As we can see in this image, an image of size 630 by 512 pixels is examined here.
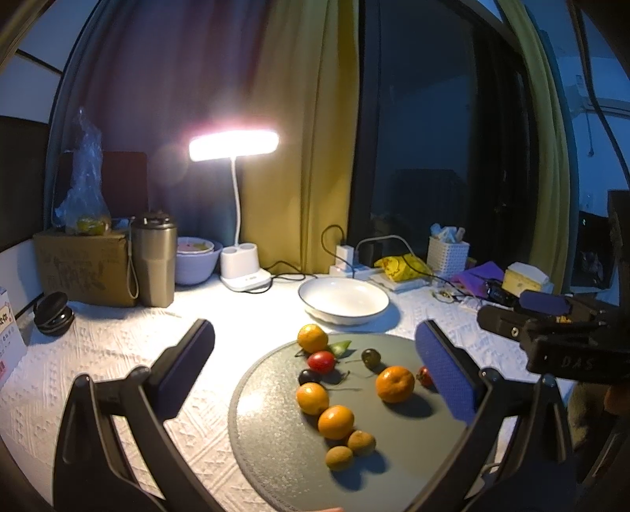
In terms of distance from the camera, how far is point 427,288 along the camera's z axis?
0.585 meters

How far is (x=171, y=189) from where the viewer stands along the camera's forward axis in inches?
20.03

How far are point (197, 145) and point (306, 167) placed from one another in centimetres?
27.8

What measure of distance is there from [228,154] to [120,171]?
0.303 meters

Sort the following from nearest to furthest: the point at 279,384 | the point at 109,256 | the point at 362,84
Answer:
the point at 279,384 → the point at 109,256 → the point at 362,84

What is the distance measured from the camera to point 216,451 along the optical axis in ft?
0.502

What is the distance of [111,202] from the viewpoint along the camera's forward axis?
1.263ft

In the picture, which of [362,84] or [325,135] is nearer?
[325,135]

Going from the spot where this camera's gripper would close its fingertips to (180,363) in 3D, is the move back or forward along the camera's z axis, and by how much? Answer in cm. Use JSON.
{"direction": "back", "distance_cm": 5.8}

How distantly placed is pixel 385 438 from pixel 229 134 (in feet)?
1.519

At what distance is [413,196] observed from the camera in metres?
0.770

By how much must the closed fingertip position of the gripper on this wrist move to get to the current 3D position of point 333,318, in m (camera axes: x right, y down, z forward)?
(0.033, 0.071, 0.257)

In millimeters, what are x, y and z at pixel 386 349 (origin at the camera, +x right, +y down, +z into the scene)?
(111, 145, 337)

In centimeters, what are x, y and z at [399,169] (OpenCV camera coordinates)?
(27.8, -27.6, 71.0)

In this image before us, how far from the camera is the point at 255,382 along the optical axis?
0.255 metres

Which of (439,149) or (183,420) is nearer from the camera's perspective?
(183,420)

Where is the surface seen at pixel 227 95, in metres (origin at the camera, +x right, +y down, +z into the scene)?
(-0.205, -0.377, 0.456)

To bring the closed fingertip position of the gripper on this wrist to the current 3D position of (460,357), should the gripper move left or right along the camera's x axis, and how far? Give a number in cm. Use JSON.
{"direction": "right", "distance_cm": 5.5}

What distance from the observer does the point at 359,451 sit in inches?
6.27

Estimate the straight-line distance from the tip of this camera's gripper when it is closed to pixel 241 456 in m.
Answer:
0.161

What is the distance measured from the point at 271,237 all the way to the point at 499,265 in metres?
1.082

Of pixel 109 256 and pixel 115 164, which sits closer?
pixel 109 256

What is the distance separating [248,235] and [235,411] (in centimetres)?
43.5

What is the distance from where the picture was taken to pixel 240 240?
578 millimetres

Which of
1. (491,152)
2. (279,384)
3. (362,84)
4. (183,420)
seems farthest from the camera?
(491,152)

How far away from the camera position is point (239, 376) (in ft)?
0.857

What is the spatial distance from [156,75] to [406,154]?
0.779m
